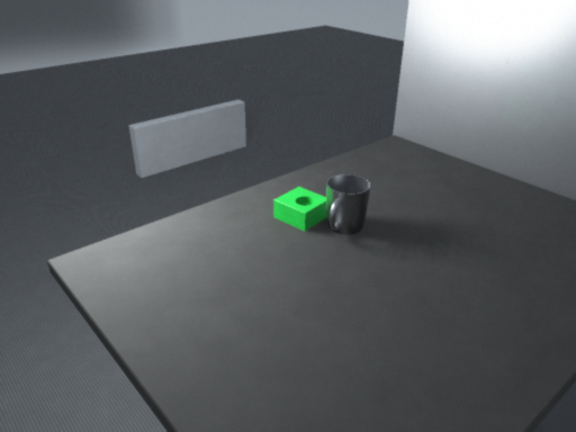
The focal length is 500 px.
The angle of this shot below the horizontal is 30 degrees.
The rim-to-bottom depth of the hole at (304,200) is 1.4 cm.
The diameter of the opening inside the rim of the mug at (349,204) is 7.9 cm.
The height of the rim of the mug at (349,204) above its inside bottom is 8.8 cm.
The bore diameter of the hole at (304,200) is 3.8 cm.
